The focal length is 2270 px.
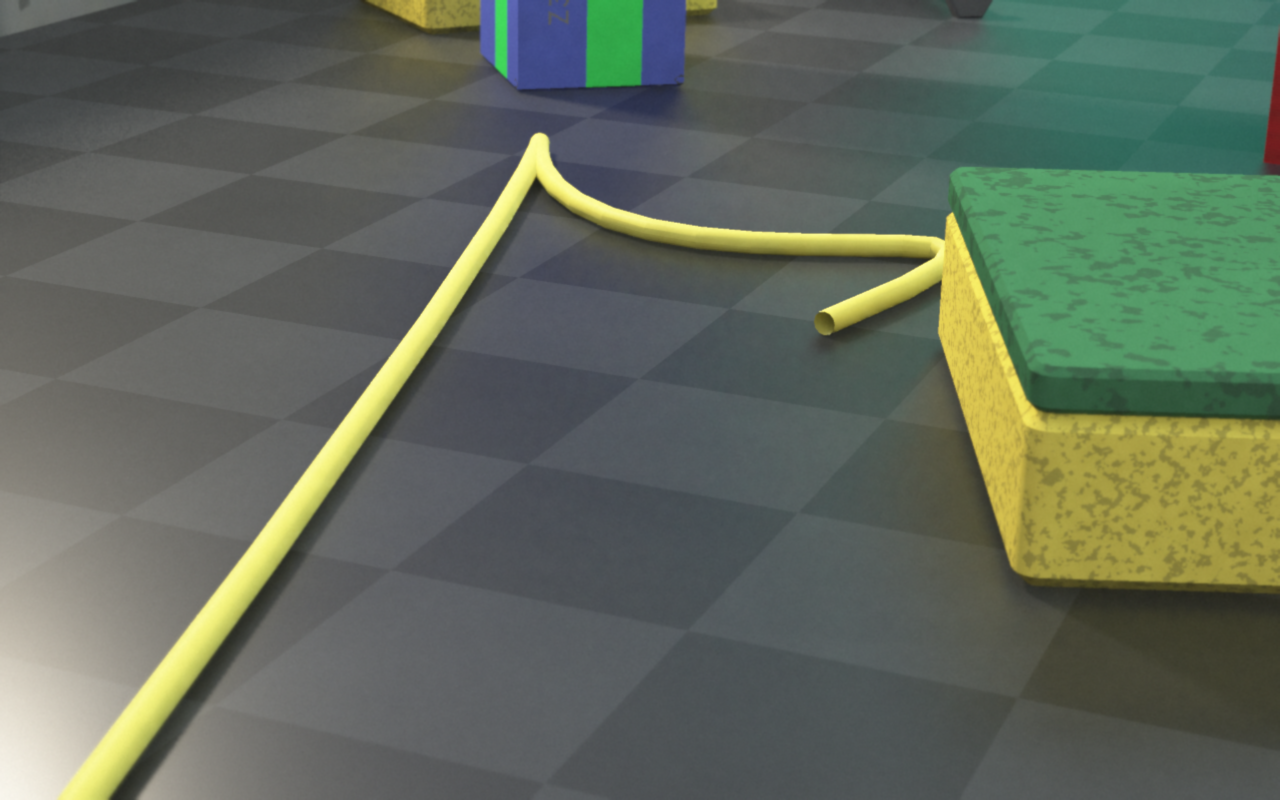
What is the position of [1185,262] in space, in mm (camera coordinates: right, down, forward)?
(75, -19, 314)

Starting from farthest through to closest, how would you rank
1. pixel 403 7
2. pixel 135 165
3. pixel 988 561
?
pixel 403 7 → pixel 135 165 → pixel 988 561

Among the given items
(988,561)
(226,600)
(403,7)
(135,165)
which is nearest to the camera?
(226,600)

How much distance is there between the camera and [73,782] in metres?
0.22

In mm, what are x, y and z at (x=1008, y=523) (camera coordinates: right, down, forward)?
(46, 16, 286)

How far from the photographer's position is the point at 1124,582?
0.28 metres

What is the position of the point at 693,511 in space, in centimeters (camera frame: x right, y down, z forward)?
(0.7, 1.5, 30.2)

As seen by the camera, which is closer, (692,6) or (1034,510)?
(1034,510)

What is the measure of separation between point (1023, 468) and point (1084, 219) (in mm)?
69

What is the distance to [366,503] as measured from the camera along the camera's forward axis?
302mm

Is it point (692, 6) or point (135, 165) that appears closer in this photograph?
point (135, 165)

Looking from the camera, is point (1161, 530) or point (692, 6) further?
point (692, 6)

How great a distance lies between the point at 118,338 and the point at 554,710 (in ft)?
0.47

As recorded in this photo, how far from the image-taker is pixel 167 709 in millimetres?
242

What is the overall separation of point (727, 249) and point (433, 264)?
54mm

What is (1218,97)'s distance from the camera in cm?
55.3

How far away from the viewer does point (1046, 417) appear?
0.899 ft

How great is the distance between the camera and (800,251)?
414 mm

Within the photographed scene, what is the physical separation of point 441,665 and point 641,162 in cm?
23.7

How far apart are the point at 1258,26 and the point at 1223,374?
0.40 meters

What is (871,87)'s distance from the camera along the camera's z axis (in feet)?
1.82

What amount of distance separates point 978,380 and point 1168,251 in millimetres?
32

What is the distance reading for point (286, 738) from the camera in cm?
24.1
